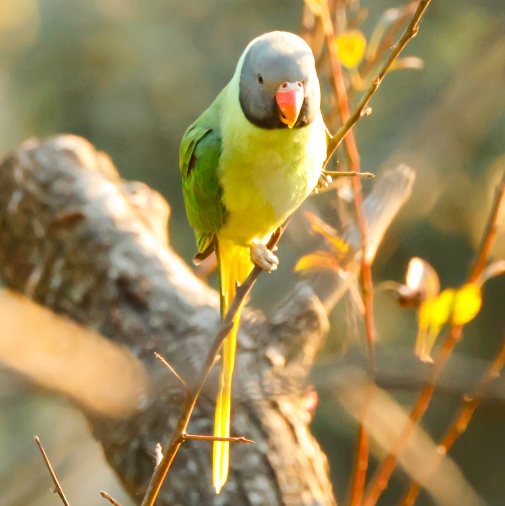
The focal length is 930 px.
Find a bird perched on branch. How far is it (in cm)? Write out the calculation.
Pixel: (250, 176)
Endpoints: (218, 491), (278, 31)
Span in pixels = √((278 - 218)² + (491 - 31)²) = 464 px
True span ≈ 28.0 cm
Distance from the camera = focal length · true span / span in pixels = 930 · 28.0 / 464 = 56.1 cm
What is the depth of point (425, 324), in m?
0.568
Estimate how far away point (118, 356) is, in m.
0.606
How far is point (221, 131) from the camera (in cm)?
57.9
